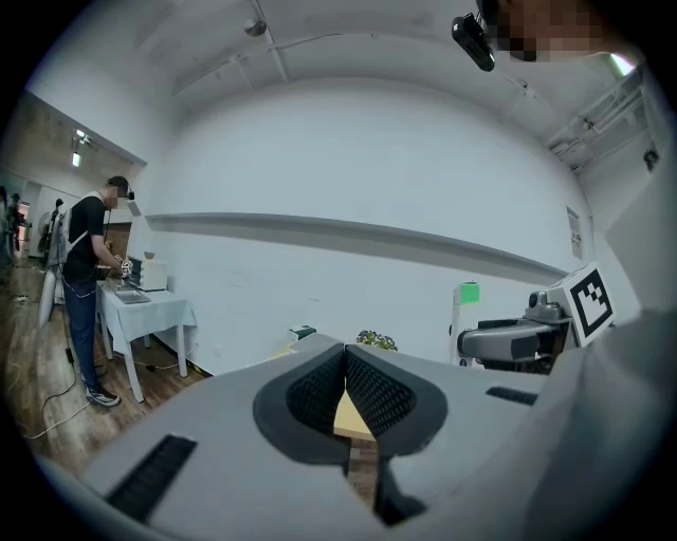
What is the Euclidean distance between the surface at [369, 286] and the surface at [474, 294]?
It's about 853 millimeters.
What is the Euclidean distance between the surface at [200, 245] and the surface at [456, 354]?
It's about 1691 millimeters.
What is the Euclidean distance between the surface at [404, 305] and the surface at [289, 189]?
It's about 1023 millimeters.
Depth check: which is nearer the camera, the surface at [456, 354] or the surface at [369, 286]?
The surface at [456, 354] is closer to the camera.
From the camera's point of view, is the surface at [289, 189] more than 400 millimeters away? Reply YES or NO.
YES
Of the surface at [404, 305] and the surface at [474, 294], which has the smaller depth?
Going with the surface at [474, 294].
